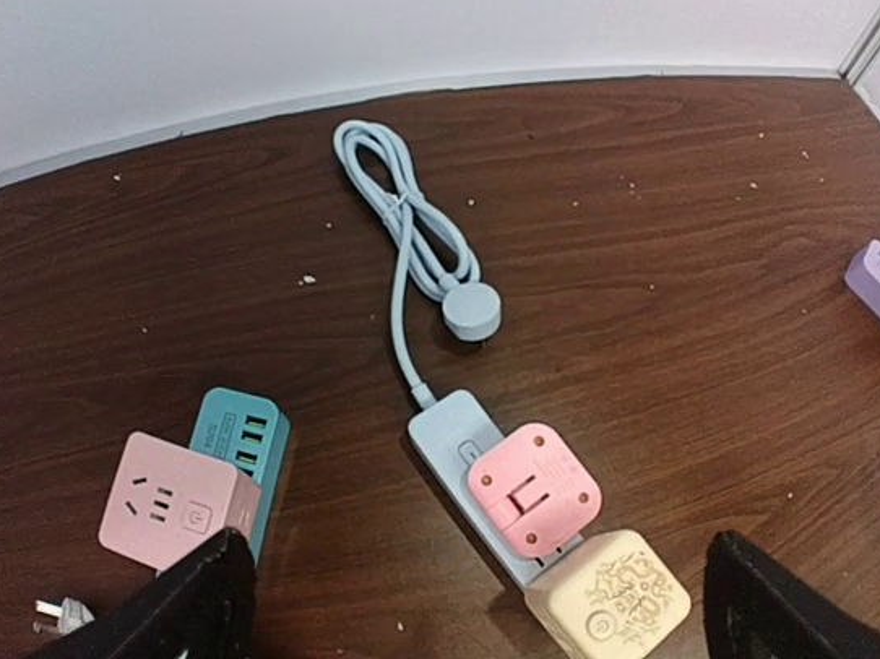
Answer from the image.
fingertips to the strip near (447, 432) under 0.1m?
Answer: No.
